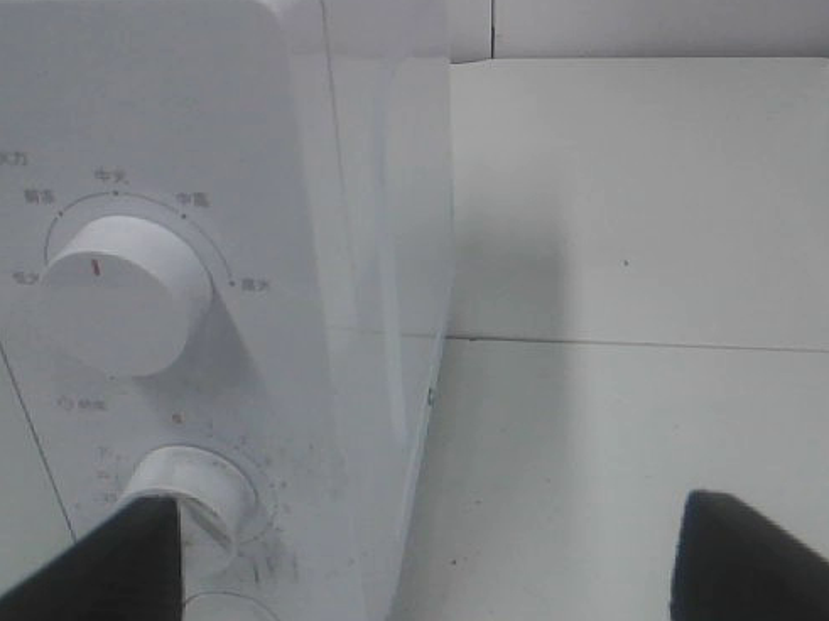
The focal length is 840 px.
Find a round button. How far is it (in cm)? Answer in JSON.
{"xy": [122, 301], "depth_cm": 19.8}
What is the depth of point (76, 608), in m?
0.086
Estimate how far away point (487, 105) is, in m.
0.881
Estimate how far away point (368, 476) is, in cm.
27.4
